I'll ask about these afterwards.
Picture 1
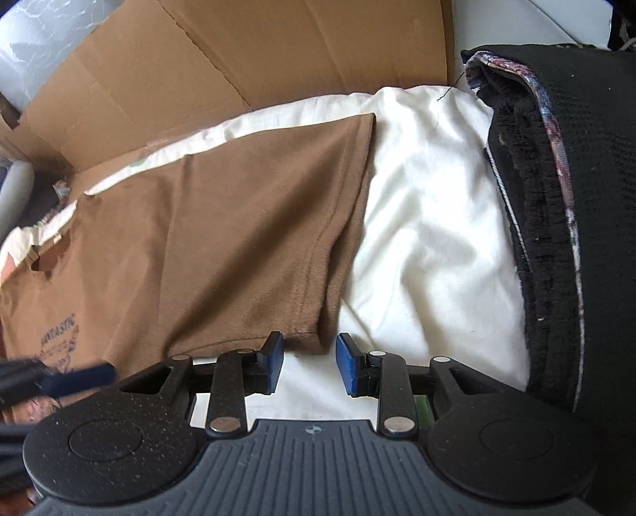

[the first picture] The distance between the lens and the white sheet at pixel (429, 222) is 17.4 cm.
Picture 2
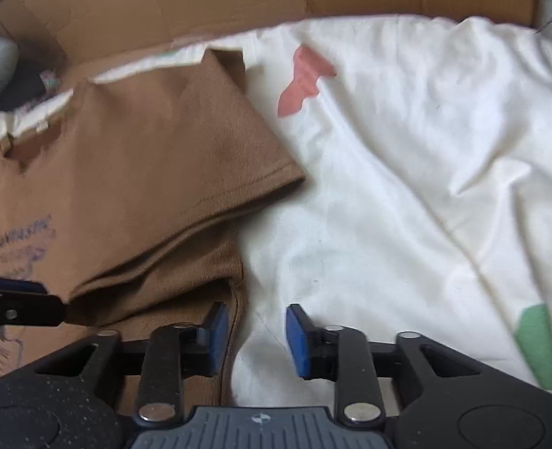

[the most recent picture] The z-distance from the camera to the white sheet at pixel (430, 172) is 18.6 cm.
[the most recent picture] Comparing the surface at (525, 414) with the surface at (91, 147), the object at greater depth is the surface at (91, 147).
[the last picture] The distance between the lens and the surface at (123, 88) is 33.1 cm.
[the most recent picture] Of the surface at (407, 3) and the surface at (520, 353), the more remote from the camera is the surface at (407, 3).
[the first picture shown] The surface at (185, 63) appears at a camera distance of 24.4 cm.
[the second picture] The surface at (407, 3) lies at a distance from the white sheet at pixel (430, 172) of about 19.0 cm.
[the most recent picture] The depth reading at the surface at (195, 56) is 33.4 cm.
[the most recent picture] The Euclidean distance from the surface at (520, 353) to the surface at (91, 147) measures 35.6 cm.
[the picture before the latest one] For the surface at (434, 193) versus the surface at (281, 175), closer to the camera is the surface at (434, 193).
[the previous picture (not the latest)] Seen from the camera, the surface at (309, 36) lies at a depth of 20.5 cm.
